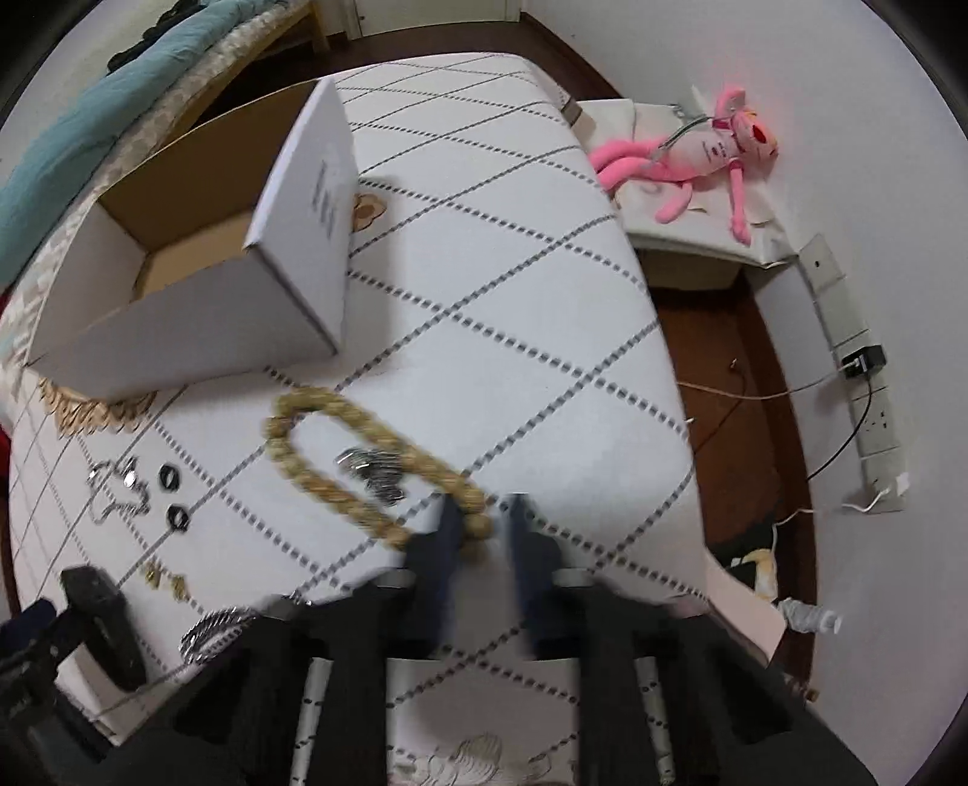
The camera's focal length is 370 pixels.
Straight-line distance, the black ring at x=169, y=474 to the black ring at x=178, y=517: 0.022 m.
